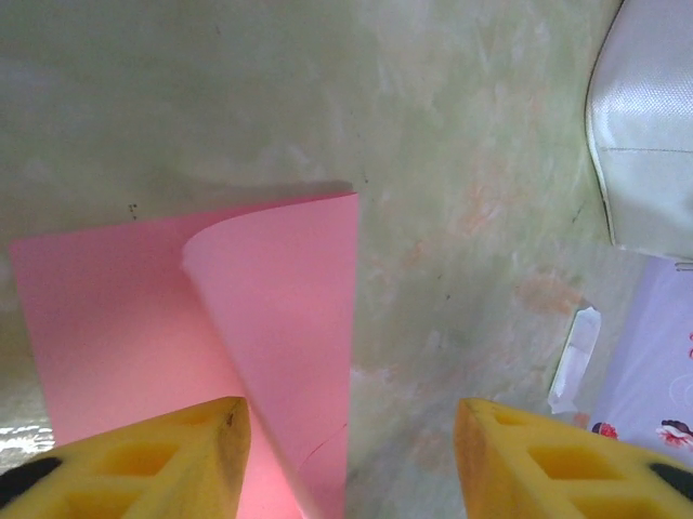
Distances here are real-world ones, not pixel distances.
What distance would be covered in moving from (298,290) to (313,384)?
4.1 cm

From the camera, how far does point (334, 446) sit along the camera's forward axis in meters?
0.181

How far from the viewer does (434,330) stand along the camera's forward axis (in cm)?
21.7

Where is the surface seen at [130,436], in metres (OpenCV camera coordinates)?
(-0.037, 0.030, 0.072)

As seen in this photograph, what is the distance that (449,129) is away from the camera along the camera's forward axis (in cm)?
18.1

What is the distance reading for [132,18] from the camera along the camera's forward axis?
9.0cm

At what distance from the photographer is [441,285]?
0.689 feet

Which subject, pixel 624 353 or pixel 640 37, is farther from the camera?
pixel 624 353

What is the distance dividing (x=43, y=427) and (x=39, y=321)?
0.027 m

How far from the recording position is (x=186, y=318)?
117 mm

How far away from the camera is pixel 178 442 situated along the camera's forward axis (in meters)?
0.070

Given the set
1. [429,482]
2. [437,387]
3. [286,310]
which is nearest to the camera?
[286,310]

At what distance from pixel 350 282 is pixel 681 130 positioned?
24.2 centimetres

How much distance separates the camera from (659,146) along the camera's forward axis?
0.275 metres

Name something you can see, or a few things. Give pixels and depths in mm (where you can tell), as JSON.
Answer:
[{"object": "small clear packet", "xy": [575, 346]}, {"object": "white case", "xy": [650, 120], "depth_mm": 265}, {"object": "green table", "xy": [455, 162], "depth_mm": 191}]

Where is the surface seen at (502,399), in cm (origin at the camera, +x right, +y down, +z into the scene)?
(11.7, 10.5, 31.7)

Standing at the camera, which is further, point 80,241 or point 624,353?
point 624,353

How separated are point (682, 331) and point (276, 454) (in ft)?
2.177
